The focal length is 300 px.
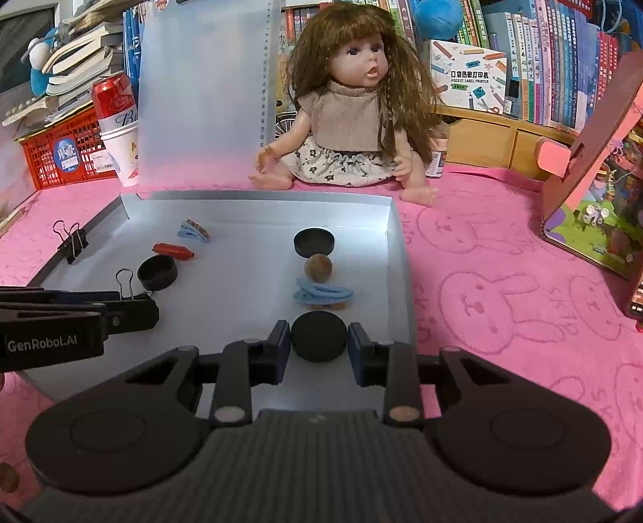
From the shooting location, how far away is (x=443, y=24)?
11.05 inches

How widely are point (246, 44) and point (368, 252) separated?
0.31 m

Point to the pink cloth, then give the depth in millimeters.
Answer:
(502,282), 212 millimeters

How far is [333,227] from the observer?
0.27 m

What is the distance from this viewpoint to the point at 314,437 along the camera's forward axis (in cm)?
4.9

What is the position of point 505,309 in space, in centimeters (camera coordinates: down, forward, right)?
(4.0, 18.9, 13.9)

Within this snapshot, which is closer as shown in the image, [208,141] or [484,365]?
[484,365]

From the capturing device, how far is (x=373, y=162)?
34.0 centimetres

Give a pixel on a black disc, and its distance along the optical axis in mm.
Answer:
[319,336], 173 mm

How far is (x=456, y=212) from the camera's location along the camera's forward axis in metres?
0.30

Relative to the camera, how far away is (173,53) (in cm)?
32.2

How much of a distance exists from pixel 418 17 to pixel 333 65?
17.4 centimetres

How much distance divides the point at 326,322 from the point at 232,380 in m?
0.11

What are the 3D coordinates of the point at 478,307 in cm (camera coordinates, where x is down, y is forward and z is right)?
(3.7, 19.3, 11.6)

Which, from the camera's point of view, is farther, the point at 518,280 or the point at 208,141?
the point at 208,141

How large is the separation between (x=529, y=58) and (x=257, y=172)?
433 millimetres

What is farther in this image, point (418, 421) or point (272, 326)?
point (272, 326)

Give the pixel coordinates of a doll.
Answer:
(349, 113)

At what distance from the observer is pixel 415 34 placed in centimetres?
32.7

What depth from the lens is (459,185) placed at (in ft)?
1.15
